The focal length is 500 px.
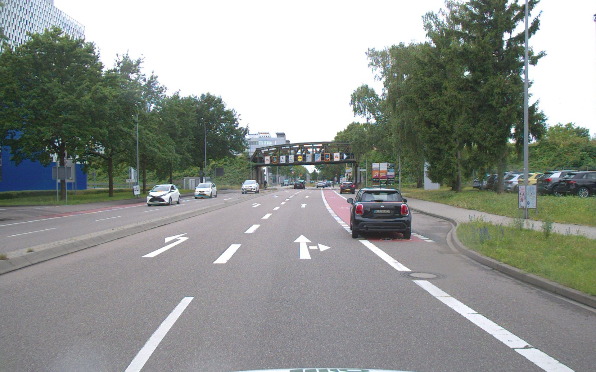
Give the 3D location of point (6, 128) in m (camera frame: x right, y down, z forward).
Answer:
(-22.61, -4.00, 38.27)

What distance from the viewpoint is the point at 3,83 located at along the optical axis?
3902 cm

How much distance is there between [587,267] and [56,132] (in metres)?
39.1

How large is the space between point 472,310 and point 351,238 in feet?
25.9

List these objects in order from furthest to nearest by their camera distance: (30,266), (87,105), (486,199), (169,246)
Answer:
(87,105) → (486,199) → (169,246) → (30,266)

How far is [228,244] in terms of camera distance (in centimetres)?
1240

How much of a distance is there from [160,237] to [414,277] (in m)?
8.09

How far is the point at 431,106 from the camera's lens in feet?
119

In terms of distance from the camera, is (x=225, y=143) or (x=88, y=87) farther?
(x=225, y=143)

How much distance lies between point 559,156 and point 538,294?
230 ft

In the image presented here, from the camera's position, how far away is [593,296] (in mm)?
6650

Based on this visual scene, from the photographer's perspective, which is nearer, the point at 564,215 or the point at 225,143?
the point at 564,215

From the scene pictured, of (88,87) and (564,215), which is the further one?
(88,87)

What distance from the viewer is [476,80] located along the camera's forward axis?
28691 millimetres

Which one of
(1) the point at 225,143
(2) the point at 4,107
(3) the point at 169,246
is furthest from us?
(1) the point at 225,143

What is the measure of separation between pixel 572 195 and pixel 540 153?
176ft

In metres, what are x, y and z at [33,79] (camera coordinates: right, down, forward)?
(-21.27, -7.81, 39.53)

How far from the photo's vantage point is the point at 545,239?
12.4 metres

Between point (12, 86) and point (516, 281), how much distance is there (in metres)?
40.6

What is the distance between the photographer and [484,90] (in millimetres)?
27663

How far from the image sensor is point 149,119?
54813 millimetres

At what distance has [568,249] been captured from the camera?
10.3 m

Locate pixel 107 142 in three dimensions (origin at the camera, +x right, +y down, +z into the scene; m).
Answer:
(-18.33, -3.61, 46.95)
